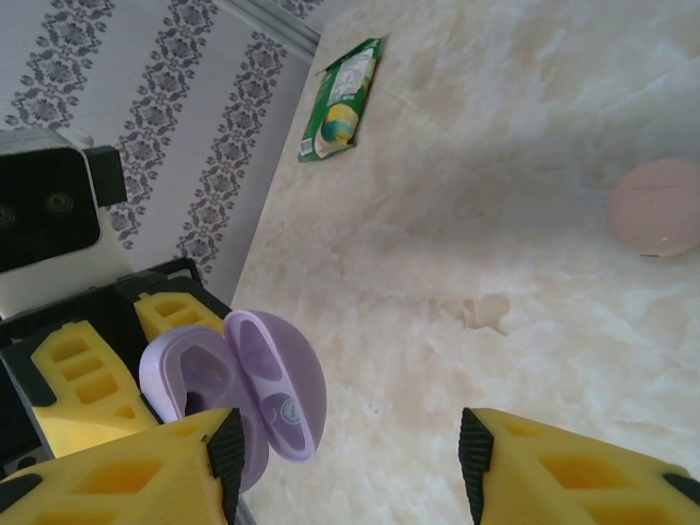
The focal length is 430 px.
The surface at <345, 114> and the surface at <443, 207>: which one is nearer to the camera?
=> the surface at <443, 207>
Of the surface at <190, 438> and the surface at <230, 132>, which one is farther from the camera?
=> the surface at <230, 132>
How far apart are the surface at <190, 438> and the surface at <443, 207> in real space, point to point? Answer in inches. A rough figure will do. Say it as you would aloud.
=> twelve inches
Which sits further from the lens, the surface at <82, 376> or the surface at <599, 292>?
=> the surface at <599, 292>
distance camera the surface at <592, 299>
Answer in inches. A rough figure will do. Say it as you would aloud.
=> nine inches
